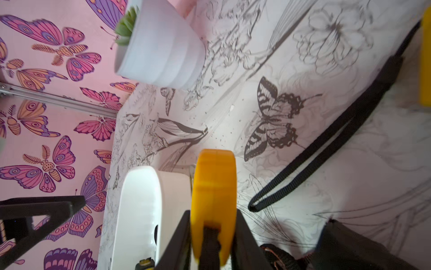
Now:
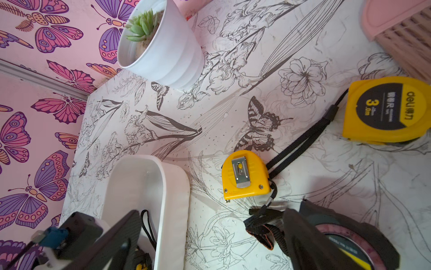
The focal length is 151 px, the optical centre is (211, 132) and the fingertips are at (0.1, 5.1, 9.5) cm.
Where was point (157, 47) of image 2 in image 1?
[141, 43]
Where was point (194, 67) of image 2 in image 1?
[192, 60]
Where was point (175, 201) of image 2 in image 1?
[175, 212]
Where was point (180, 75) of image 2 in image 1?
[176, 72]
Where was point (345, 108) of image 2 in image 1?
[420, 56]
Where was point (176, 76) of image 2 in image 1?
[172, 74]
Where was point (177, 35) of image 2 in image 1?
[162, 26]
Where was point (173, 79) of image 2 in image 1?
[170, 78]
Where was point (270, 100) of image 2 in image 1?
[285, 76]
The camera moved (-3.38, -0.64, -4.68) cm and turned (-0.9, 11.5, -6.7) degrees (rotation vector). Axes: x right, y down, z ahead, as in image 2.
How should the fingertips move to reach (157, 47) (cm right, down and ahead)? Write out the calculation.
Same point in image 1: (141, 43)
Lens distortion: small
Without the rotation = (141, 43) rotated by (0.9, -11.5, 6.7) degrees = (112, 18)
Parallax in x = 112 − 157 = -45 px
Pixels from centre = 112 − 211 = -99 px
Depth = (focal length × move right − pixels from centre × move ahead) / parallax = (151 × (-3.38) − (-99) × (-4.68)) / (-45) = (-510.38 − 463.32) / (-45) = -973.7 / (-45) = 21.6 cm
Right of the camera ≈ -7.7 cm
Down from the camera ≈ -11.3 cm
From the fingertips = (right, down, depth) − fingertips = (-7.7, -11.3, 21.6) − (0.1, 5.1, 9.5) = (-7.8, -16.4, 12.1) cm
If I closed now, would that point be between the fingertips? no
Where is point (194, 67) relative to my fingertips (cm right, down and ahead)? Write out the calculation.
Same point in image 1: (192, 60)
Lens distortion: small
Without the rotation = (192, 60) rotated by (0.9, -11.5, 6.7) degrees = (169, 50)
Parallax in x = 169 − 194 = -25 px
Pixels from centre = 169 − 211 = -42 px
Depth = (focal length × move right − pixels from centre × move ahead) / parallax = (151 × (-3.38) − (-42) × (-4.68)) / (-25) = (-510.38 − 196.56) / (-25) = -706.94 / (-25) = 28.3 cm
Right of the camera ≈ -3.2 cm
Down from the camera ≈ -11.3 cm
From the fingertips = (right, down, depth) − fingertips = (-3.2, -11.3, 28.3) − (0.1, 5.1, 9.5) = (-3.3, -16.4, 18.8) cm
If I closed now, would that point be between the fingertips? no
